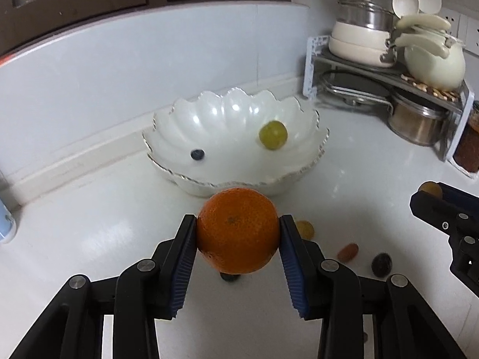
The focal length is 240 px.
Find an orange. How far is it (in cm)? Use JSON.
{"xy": [237, 231], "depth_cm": 10.1}
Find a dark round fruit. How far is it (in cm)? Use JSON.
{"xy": [381, 264], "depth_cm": 21.5}
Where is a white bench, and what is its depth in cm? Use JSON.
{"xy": [92, 226], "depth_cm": 29.0}
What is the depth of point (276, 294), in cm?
22.0
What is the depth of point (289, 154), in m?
0.389
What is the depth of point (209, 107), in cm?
46.3
